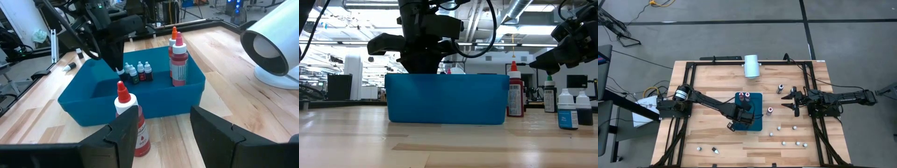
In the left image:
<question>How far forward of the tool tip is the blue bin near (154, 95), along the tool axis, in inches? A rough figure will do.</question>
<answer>5 inches.</answer>
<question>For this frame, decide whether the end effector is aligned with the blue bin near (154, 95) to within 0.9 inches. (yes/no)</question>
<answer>No.</answer>
